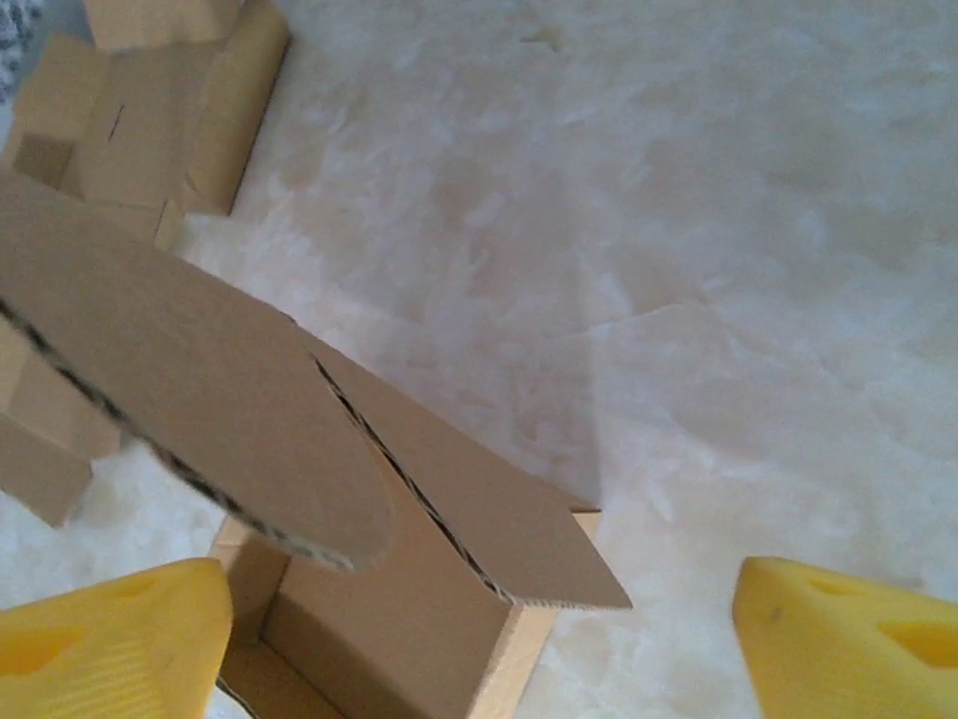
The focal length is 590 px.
### Relative to my fingertips, how far to the side is the carton at column 404, row 568? Measure in cm.
3.7 centimeters to the left

### Let me know the depth of the carton at column 404, row 568. Measure in cm.
29.4 centimeters

